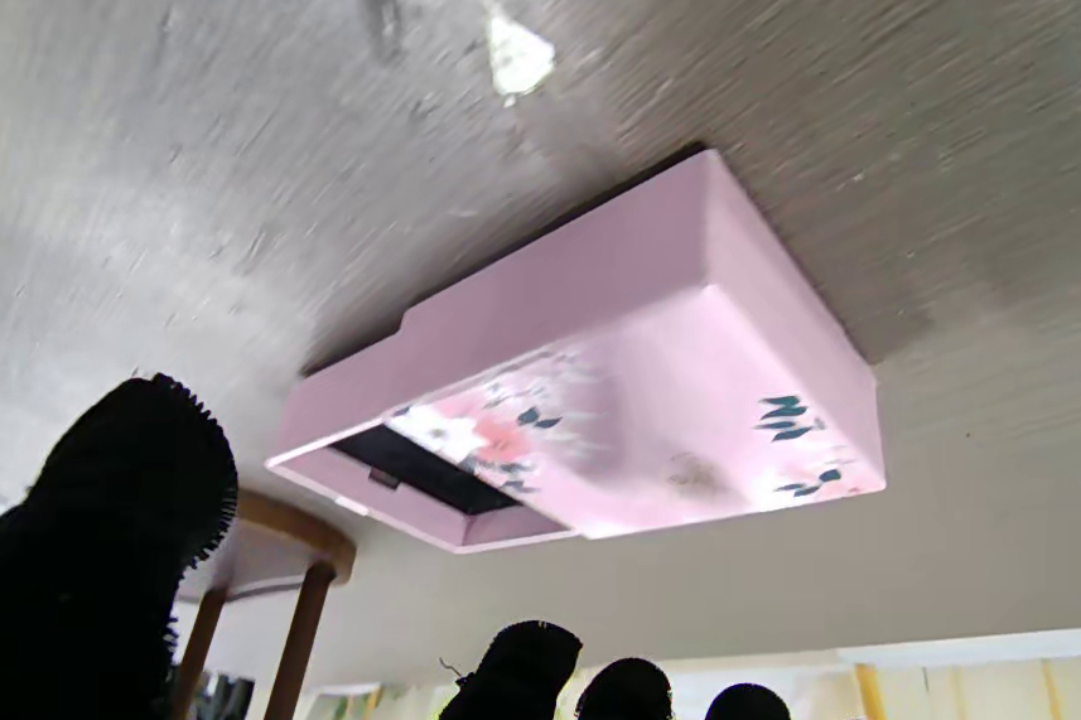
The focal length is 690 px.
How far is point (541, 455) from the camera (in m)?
0.17
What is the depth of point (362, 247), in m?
0.17
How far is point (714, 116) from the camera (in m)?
0.12
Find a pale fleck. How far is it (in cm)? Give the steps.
Pixel: (517, 57)
Edges: (487, 52), (552, 43)
Span in pixels = √((552 - 487)² + (52 - 43)²) = 66 px
Actual span ≈ 1.2 cm
Distance = focal length · actual span / span in pixels = 690 · 1.2 / 66 = 12.5 cm
